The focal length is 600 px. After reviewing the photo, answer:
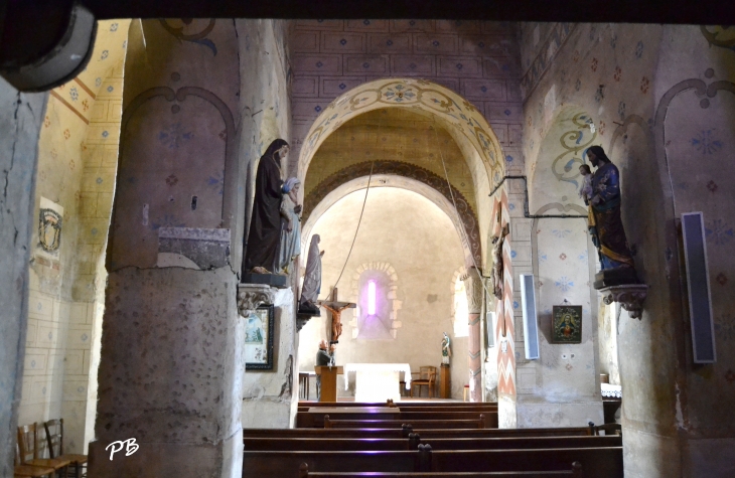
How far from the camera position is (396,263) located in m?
19.0

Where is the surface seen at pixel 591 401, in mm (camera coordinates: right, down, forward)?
(3188, 2307, 8531)

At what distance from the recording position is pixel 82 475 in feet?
24.7

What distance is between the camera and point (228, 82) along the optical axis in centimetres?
514

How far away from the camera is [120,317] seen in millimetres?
4754

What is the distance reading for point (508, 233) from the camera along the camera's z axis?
8.94 m

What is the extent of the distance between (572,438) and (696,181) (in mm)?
2864

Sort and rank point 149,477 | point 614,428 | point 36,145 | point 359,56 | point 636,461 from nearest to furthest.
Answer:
1. point 36,145
2. point 149,477
3. point 636,461
4. point 614,428
5. point 359,56

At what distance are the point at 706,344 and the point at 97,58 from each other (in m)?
7.66

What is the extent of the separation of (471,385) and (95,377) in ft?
24.1

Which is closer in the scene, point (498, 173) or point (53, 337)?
point (53, 337)

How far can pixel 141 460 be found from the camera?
15.0 ft

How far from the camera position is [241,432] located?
17.5 feet

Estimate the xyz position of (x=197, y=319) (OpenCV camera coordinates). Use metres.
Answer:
(-1.35, 0.64, 4.77)

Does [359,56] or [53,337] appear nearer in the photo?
[53,337]

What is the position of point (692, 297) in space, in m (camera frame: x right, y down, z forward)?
(2.67, 0.48, 4.93)

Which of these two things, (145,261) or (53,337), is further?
(53,337)

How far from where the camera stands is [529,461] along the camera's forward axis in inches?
213

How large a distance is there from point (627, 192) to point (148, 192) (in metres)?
4.41

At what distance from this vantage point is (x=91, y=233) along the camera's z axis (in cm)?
823

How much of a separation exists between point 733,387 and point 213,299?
14.0 feet

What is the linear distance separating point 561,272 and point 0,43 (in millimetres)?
7941

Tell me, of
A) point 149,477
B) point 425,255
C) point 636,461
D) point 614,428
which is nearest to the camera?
point 149,477
